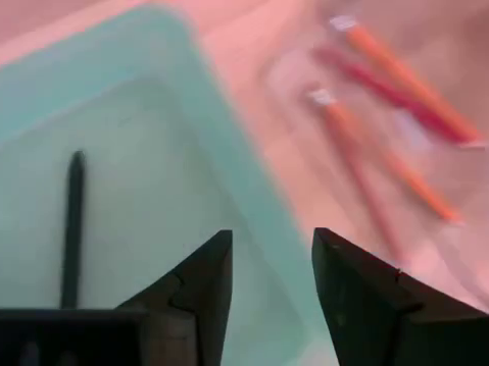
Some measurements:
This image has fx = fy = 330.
**Determine the axial distance between the fingertips and the orange pencil at (361,40).
(a) 0.13 metres
(b) 0.19 metres
(c) 0.08 metres**
b

**Is the orange pencil at (361,40) left or right of the gripper, and by how much?
(a) 0.09 metres to the right
(b) 0.09 metres to the left**
a

**In the tool frame, where vertically is the orange pencil at (361,40) compared with the gripper's line of pointing?
(a) 0.08 metres down
(b) 0.08 metres up**
b

